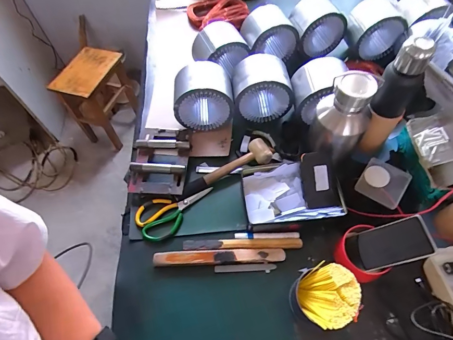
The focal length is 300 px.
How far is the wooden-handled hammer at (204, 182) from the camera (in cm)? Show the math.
Edges: (183, 191), (274, 151)
Physical span across the line of sight: about 24.3 cm
Span in pixels = sqrt((274 - 183)^2 + (191 - 151)^2) = 99 px
Distance from the camera = focal length * physical span / span in pixels = 300 * 24.3 / 99 = 73.6 cm
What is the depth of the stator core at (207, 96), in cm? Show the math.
Edges: (203, 60), (203, 131)
Physical span across the line of sight: about 18.5 cm
Span in pixels = 131 - 60 = 71 px
Distance from the camera = focal length * physical span / span in pixels = 300 * 18.5 / 71 = 78.2 cm
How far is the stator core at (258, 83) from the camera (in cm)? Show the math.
Edges: (262, 53), (262, 123)
Physical span across the line of sight: about 18.6 cm
Span in pixels = 123 - 53 = 70 px
Distance from the camera = focal length * physical span / span in pixels = 300 * 18.6 / 70 = 79.7 cm
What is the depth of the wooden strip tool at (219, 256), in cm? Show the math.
Edges: (152, 259), (285, 255)
Physical span across the line of sight: about 28.4 cm
Span in pixels = sqrt((285 - 152)^2 + (259 - 255)^2) = 133 px
Distance from the camera = focal length * physical span / span in pixels = 300 * 28.4 / 133 = 64.1 cm
